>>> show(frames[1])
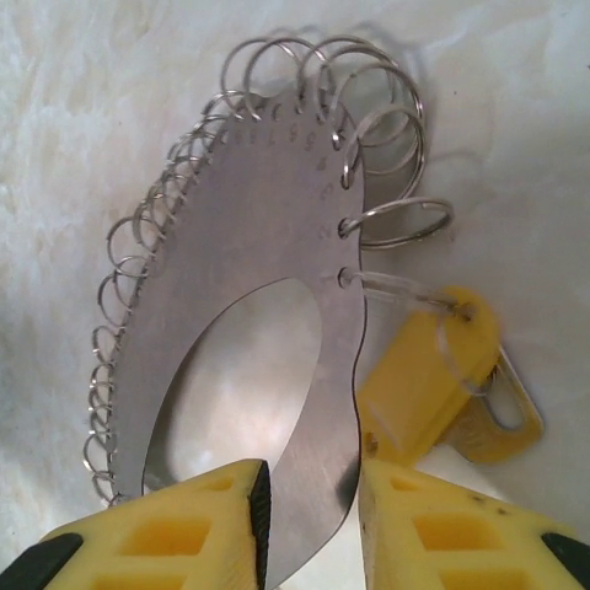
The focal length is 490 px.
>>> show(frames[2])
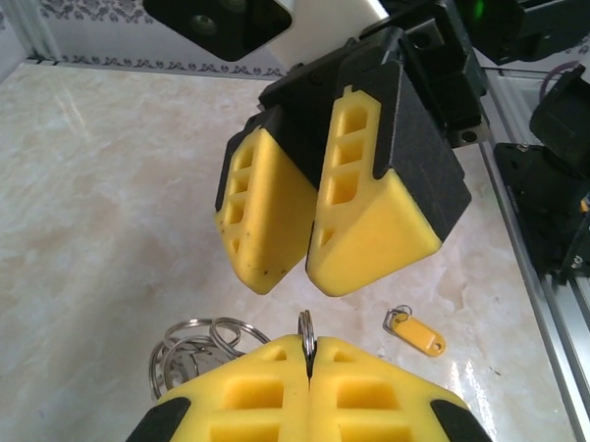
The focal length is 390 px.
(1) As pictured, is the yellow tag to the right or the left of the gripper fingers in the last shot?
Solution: Right.
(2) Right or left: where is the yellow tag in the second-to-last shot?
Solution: Right.
